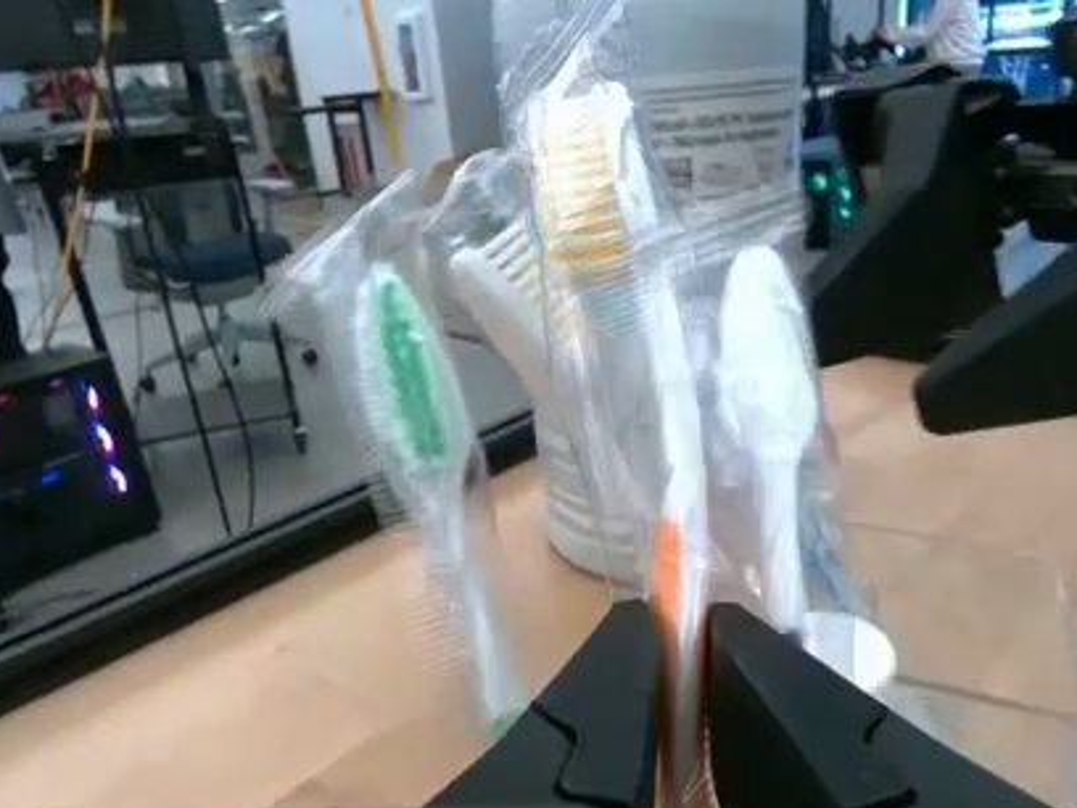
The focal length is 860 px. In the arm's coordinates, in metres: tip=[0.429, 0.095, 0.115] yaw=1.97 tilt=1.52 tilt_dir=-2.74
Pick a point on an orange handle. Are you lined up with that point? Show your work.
Orange handle: pixel (669, 587)
Spot straight below the gripper: (677, 632)
Offset right in the image ≈ -0.001 m
Offset up in the image ≈ -0.001 m
Image right, in the arm's axes = (cos(yaw), sin(yaw)) = (cos(1.97), sin(1.97)) = (-0.389, 0.921)
Image up, in the arm's axes = (-sin(yaw), cos(yaw)) = (-0.921, -0.389)
Move = offset right × image right + offset up × image up = -0.001 × (-0.389, 0.921) + (-0.001) × (-0.921, -0.389) = (0.001, -0.001) m
Target = tip + move = (0.429, 0.095) + (0.001, -0.001) = (0.430, 0.094) m
Distance to move = √(0.001² + (-0.001)²) = 0.001 m
Lined up (within 0.02 m)? 0.001 < 0.02, so yes
